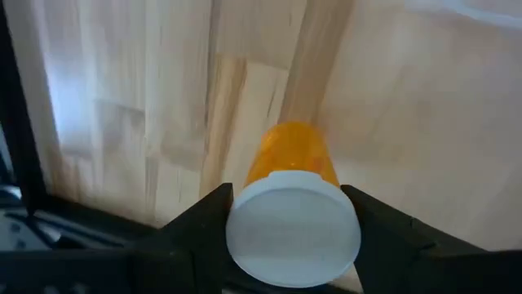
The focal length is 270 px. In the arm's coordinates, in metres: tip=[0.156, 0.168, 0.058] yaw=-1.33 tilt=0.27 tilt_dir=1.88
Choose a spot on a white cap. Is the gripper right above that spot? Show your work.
White cap: at (294, 224)
Spot straight below the gripper: (287, 195)
Error right in the picture ≈ 0.008 m
Error up in the picture ≈ 0.007 m (as if seen from straight overhead; perspective puts the point's pixel below the landing spot)
Picture right, in the arm's axes = (cos(yaw), sin(yaw)) = (cos(-1.33), sin(-1.33)) = (0.238, -0.971)
Picture up, in the arm's axes = (-sin(yaw), cos(yaw)) = (0.971, 0.238)
Move = error right × picture right + error up × picture up = 0.008 × (0.238, -0.971) + 0.007 × (0.971, 0.238) = (0.009, -0.006) m
Target = tip + move = (0.156, 0.168) + (0.009, -0.006) = (0.165, 0.162) m
Distance to move = √(0.009² + (-0.006)²) = 0.011 m
Lined up (within 0.02 m)? 0.011 < 0.02, so yes
